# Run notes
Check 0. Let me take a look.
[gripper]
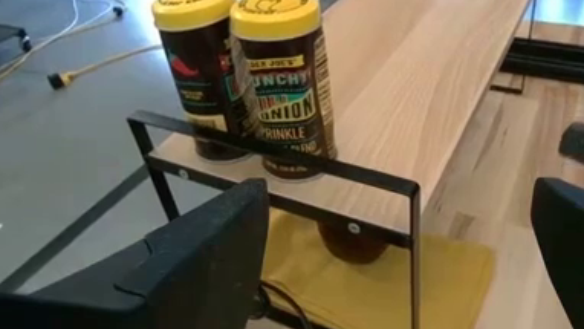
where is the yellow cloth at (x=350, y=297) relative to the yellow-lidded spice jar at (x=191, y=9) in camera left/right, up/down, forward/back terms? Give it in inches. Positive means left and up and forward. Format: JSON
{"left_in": -3.5, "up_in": -8.0, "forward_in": 5.1}

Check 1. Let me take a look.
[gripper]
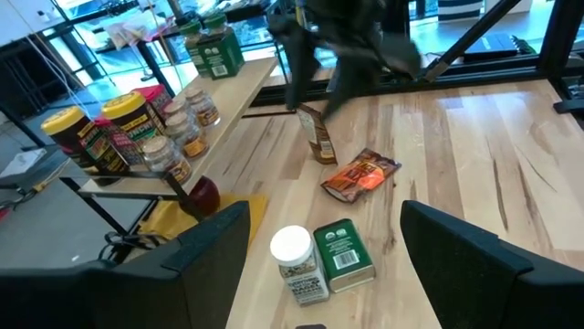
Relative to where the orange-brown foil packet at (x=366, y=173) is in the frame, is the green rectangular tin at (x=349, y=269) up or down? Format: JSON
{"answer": "down"}

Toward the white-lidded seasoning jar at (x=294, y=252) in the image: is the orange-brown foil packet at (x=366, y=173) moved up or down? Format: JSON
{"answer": "down"}

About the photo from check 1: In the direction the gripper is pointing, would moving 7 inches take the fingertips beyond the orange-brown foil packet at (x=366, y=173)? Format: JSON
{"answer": false}

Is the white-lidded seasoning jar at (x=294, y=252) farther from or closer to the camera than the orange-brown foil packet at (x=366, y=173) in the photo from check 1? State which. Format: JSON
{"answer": "closer"}

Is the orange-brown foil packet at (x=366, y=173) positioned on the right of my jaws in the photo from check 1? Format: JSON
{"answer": true}

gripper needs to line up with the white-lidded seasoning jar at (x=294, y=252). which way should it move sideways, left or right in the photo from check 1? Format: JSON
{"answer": "left"}

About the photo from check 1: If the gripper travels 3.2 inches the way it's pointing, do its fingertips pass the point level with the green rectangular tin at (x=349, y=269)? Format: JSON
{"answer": false}

